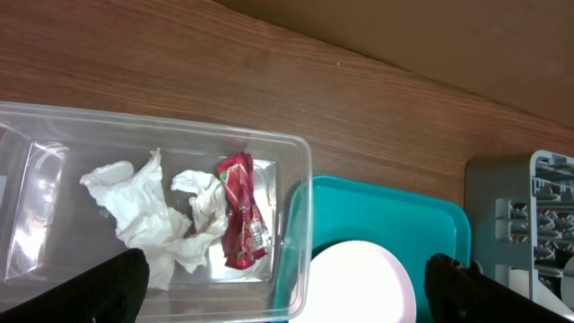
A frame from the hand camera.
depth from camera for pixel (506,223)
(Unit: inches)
~16.6 in

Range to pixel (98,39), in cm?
~37.2 cm

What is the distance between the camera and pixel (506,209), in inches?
~16.7 in

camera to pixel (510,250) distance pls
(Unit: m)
~0.410 m

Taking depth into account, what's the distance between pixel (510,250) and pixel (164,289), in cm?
~46.4 cm

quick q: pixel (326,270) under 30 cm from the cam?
No

